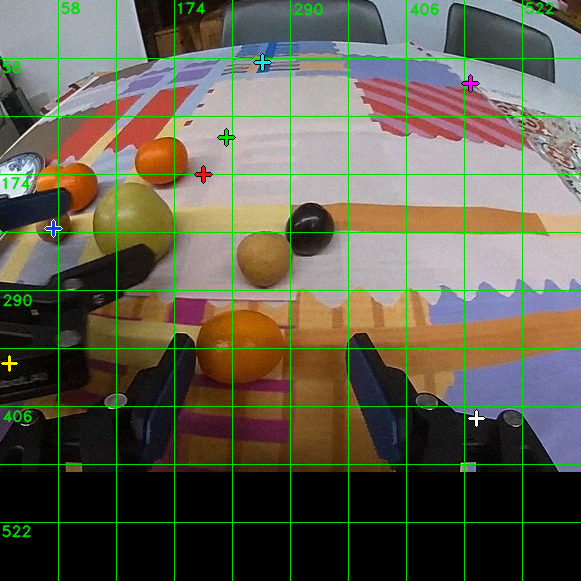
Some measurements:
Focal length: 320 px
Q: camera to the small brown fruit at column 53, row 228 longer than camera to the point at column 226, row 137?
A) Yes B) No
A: B) No
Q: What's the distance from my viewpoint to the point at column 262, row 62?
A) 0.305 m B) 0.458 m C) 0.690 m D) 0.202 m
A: B) 0.458 m
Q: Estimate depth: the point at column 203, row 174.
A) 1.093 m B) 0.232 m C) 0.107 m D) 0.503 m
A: B) 0.232 m
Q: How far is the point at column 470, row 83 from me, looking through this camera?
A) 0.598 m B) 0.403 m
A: B) 0.403 m
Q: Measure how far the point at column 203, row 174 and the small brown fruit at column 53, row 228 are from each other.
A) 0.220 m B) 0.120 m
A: B) 0.120 m
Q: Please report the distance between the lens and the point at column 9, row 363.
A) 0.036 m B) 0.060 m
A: B) 0.060 m
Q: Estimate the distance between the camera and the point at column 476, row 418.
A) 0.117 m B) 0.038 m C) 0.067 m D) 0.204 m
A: C) 0.067 m
